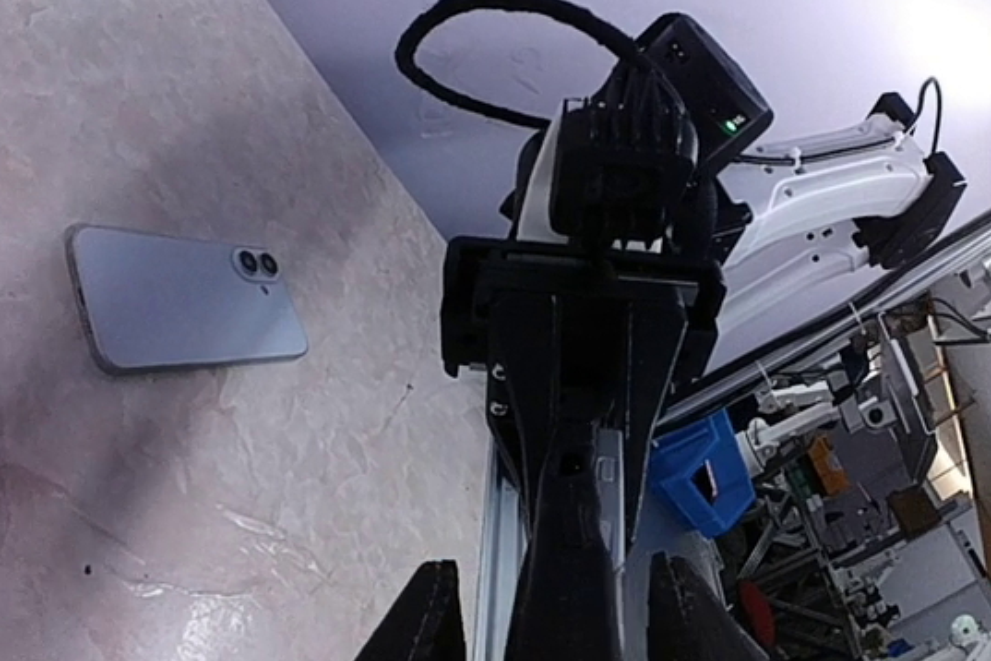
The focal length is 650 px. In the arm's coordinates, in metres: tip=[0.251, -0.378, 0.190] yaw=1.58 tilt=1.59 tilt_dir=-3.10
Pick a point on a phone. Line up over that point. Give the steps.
Phone: at (168, 303)
Going straight down, the gripper lands: below the image
Error right in the image: about -0.065 m
Error up in the image: about 0.181 m
Image right, in the arm's axes = (cos(yaw), sin(yaw)) = (cos(1.58), sin(1.58)) = (-0.009, 1.000)
Image up, in the arm's axes = (-sin(yaw), cos(yaw)) = (-1.000, -0.009)
Move = error right * image right + error up * image up = -0.065 * (-0.009, 1.000) + 0.181 * (-1.000, -0.009) = (-0.180, -0.067) m
Target = tip + move = (0.251, -0.378) + (-0.180, -0.067) = (0.071, -0.445) m
Distance to move = sqrt((-0.180)^2 + (-0.067)^2) = 0.192 m
Lined up before moving (within 0.02 m)? 0.192 >= 0.02, so no
